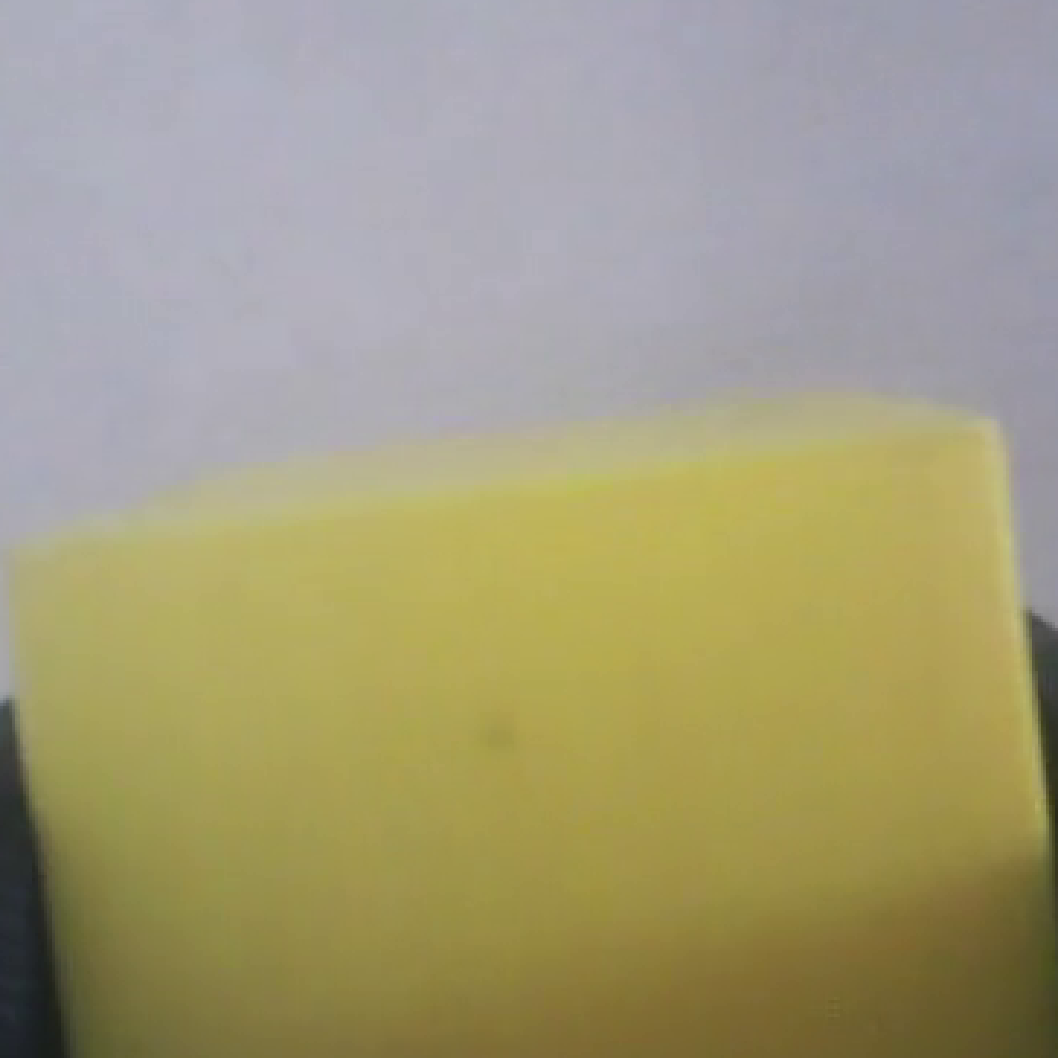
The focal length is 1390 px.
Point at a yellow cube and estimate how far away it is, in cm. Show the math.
Location: (544, 812)
Endpoints: (51, 886), (1040, 793)
Apparent size = √((1040 - 51)² + (886 - 793)²) = 993 px
Real size ≈ 6.5 cm
Distance from the camera = focal length × real size / apparent size = 1390 × 6.5 / 993 = 9.1 cm
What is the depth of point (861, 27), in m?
0.188
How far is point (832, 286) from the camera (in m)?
0.188
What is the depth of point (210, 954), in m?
0.089
